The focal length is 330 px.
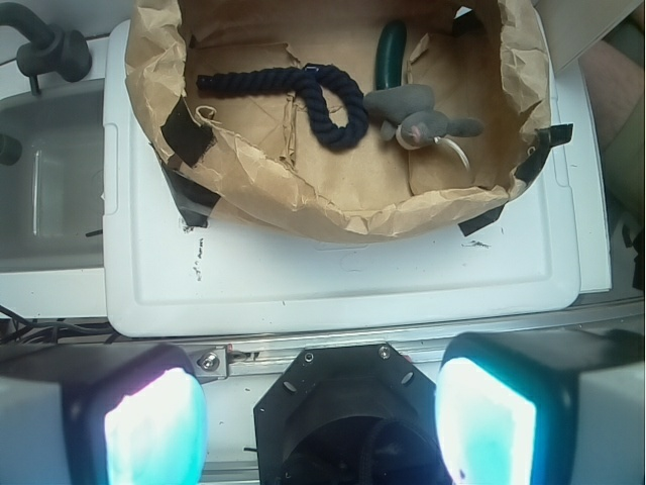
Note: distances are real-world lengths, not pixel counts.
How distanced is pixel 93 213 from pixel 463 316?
0.36 metres

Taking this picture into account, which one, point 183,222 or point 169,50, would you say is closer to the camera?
point 169,50

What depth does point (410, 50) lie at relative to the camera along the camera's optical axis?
0.28m

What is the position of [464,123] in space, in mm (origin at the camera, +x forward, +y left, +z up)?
(235, -114, 89)

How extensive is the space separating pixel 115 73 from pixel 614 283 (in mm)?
507

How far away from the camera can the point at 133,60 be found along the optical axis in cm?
18.4

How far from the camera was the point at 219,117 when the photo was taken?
11.13 inches

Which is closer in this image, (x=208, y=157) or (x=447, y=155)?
(x=208, y=157)

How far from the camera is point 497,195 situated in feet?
0.59

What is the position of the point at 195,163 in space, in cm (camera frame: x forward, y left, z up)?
(19.0, 6.4, 4.9)

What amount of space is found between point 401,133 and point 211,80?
0.532 feet

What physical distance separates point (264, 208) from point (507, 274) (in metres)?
0.22

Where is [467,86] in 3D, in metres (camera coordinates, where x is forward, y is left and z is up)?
(0.274, -0.137, 0.137)

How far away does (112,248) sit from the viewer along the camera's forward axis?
0.29 meters

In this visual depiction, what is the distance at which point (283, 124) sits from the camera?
0.919 feet

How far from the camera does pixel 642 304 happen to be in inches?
11.01

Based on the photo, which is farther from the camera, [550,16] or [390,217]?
[550,16]

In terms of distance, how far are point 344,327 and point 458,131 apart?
0.577ft

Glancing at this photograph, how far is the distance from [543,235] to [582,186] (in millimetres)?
63

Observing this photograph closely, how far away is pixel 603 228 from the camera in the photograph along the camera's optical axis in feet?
0.93

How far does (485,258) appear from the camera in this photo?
28.4 centimetres
